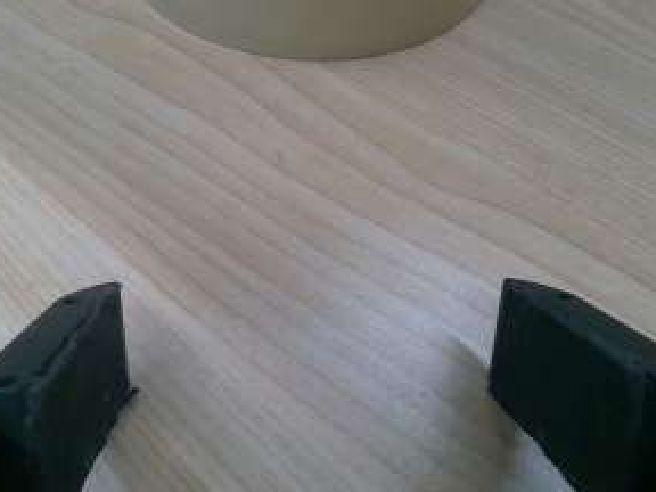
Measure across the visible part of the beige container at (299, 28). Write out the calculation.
True size ~ 8.4 cm
Opposite edges: (185, 29), (449, 29)
Apparent size = 449 - 185 = 264 px
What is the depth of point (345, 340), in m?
0.107
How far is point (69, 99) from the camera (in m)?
0.143
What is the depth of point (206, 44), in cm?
15.6
